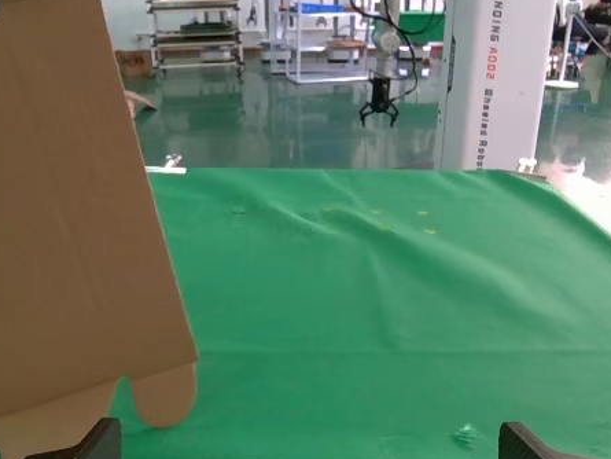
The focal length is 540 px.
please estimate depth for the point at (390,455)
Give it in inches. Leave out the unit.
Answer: 13.4
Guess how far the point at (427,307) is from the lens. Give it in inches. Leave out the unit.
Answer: 19.7
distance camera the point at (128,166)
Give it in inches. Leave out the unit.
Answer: 11.7
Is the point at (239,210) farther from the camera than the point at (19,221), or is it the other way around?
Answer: point at (239,210)
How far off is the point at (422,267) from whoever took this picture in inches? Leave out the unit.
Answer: 22.2
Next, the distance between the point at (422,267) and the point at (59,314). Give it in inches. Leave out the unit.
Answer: 14.3
